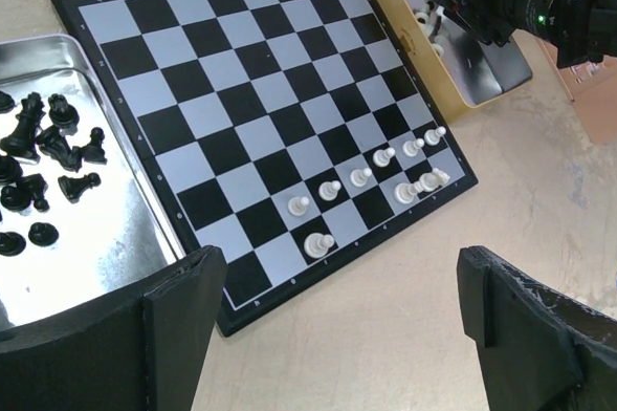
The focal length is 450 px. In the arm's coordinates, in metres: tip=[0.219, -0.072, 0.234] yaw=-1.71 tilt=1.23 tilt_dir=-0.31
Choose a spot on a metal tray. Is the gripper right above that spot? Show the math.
Metal tray: at (3, 290)
Spot straight below the gripper: (230, 306)
Offset right in the picture: about -0.140 m
Offset up in the picture: about 0.003 m
Picture right, in the arm's axes = (cos(yaw), sin(yaw)) = (cos(-1.71), sin(-1.71)) = (-0.139, -0.990)
Picture up, in the arm's axes = (-sin(yaw), cos(yaw)) = (0.990, -0.139)
Move = offset right * picture right + offset up * picture up = -0.140 * (-0.139, -0.990) + 0.003 * (0.990, -0.139) = (0.022, 0.138) m
Goal = tip + move = (0.219, -0.072) + (0.022, 0.138) = (0.241, 0.066) m
Distance to move = sqrt(0.022^2 + 0.138^2) = 0.140 m
Lined up (within 0.02 m)? 0.140 >= 0.02, so no
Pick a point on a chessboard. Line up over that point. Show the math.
Chessboard: at (266, 91)
Spot straight below the gripper: (230, 306)
Offset right in the picture: about 0.008 m
Offset up in the picture: about 0.176 m
Picture right, in the arm's axes = (cos(yaw), sin(yaw)) = (cos(-1.71), sin(-1.71)) = (-0.139, -0.990)
Picture up, in the arm's axes = (-sin(yaw), cos(yaw)) = (0.990, -0.139)
Move = offset right * picture right + offset up * picture up = 0.008 * (-0.139, -0.990) + 0.176 * (0.990, -0.139) = (0.173, -0.032) m
Goal = tip + move = (0.219, -0.072) + (0.173, -0.032) = (0.392, -0.104) m
Distance to move = sqrt(0.173^2 + (-0.032)^2) = 0.176 m
Lined up already (within 0.02 m)? 0.176 >= 0.02, so no
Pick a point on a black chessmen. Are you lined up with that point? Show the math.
Black chessmen: at (74, 186)
Spot straight below the gripper: (230, 306)
Offset right in the picture: about -0.115 m
Offset up in the picture: about 0.074 m
Picture right, in the arm's axes = (cos(yaw), sin(yaw)) = (cos(-1.71), sin(-1.71)) = (-0.139, -0.990)
Picture up, in the arm's axes = (-sin(yaw), cos(yaw)) = (0.990, -0.139)
Move = offset right * picture right + offset up * picture up = -0.115 * (-0.139, -0.990) + 0.074 * (0.990, -0.139) = (0.089, 0.104) m
Goal = tip + move = (0.219, -0.072) + (0.089, 0.104) = (0.308, 0.032) m
Distance to move = sqrt(0.089^2 + 0.104^2) = 0.137 m
Lined up (within 0.02 m)? 0.137 >= 0.02, so no
